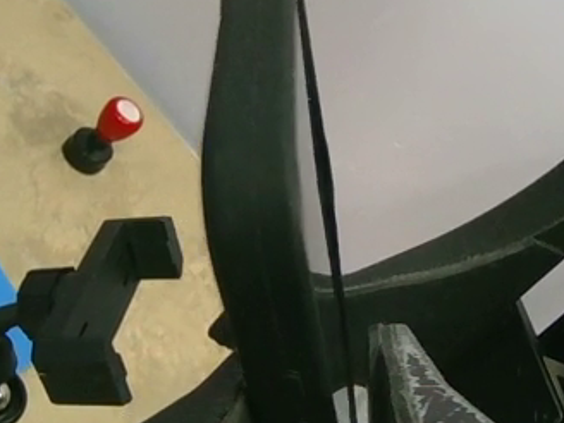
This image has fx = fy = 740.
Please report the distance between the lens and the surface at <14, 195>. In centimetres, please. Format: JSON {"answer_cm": 63.4}
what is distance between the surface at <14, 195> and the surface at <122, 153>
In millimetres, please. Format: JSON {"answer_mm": 144}
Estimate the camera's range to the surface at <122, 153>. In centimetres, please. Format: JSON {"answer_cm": 75.7}
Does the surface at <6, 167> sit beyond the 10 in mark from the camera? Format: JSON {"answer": true}
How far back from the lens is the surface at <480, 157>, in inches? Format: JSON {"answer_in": 30.4}
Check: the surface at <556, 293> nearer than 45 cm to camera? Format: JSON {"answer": false}
